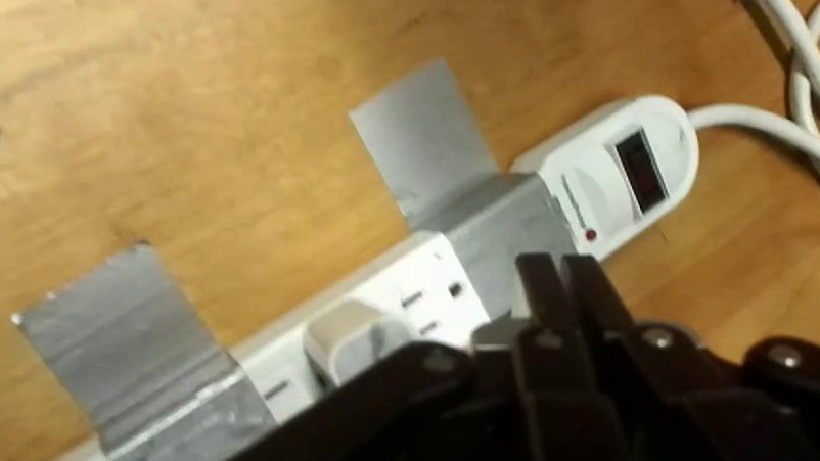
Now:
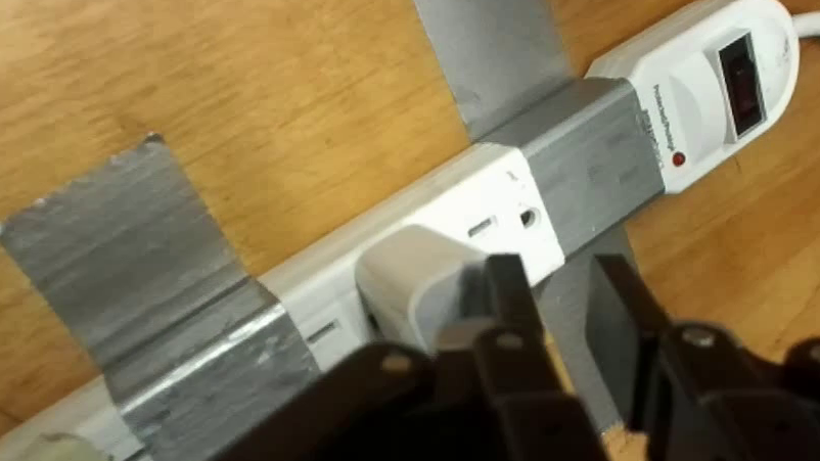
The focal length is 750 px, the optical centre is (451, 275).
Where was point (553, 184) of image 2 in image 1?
[476, 261]
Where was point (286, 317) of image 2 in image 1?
[246, 378]
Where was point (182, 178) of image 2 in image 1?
[165, 272]
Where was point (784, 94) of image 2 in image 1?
[687, 176]
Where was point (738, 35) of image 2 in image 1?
[632, 130]
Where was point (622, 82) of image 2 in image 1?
[533, 175]
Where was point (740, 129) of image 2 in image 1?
[644, 207]
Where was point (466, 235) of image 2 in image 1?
[400, 307]
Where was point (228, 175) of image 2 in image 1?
[202, 268]
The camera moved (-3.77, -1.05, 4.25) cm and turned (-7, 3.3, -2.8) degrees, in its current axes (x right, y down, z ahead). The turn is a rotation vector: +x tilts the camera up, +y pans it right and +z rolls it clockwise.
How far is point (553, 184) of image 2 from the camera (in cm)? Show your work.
Same point in image 1: (476, 261)
Lens distortion: small
Corrected for the turn = (476, 261) rotated by (7, -3.3, 2.8) degrees = (436, 169)
Parallax in x = 436 - 553 = -117 px
Pixels from centre = 436 - 451 = -15 px
Depth = (focal length * move right - pixels from centre * move ahead) / parallax = (750 * (-3.77) - (-15) * 4.25) / (-117) = (-2827.5 - (-63.75)) / (-117) = -2763.75 / (-117) = 23.6 cm
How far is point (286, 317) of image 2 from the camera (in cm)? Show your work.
Same point in image 1: (246, 378)
Lens distortion: small
Corrected for the turn = (246, 378) rotated by (7, -3.3, 2.8) degrees = (198, 275)
Parallax in x = 198 - 286 = -88 px
Pixels from centre = 198 - 451 = -253 px
Depth = (focal length * move right - pixels from centre * move ahead) / parallax = (750 * (-3.77) - (-253) * 4.25) / (-88) = (-2827.5 - (-1075.25)) / (-88) = -1752.25 / (-88) = 19.9 cm
